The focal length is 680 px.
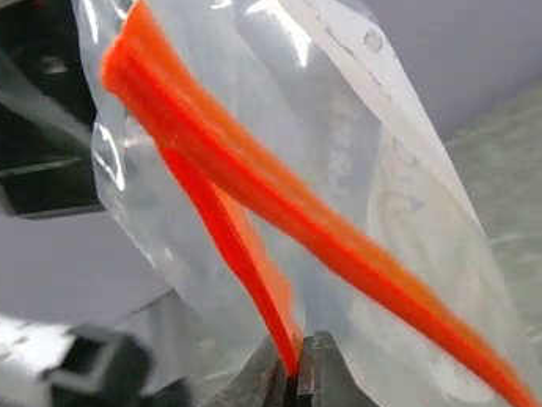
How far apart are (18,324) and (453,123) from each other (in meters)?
0.543

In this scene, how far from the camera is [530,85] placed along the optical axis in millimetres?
807

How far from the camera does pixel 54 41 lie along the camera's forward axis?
1.102 ft

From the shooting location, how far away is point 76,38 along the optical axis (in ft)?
1.107

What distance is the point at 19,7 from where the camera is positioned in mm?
328

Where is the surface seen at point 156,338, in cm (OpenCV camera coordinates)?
(-13.5, 16.2, 81.5)

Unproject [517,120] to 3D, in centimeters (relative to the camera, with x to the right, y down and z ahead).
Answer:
(28.1, -9.4, 76.4)

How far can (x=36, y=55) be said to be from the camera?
13.13 inches

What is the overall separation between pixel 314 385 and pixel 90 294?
808 millimetres

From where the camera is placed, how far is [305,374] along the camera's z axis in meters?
0.110

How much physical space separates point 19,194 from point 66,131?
0.141ft

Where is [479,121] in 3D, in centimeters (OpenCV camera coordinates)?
(24.9, -9.6, 80.1)

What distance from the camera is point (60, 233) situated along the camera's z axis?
83.2cm

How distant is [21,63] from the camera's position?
33.0cm

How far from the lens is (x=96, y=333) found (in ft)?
1.871

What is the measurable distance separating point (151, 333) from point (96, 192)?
0.555 m
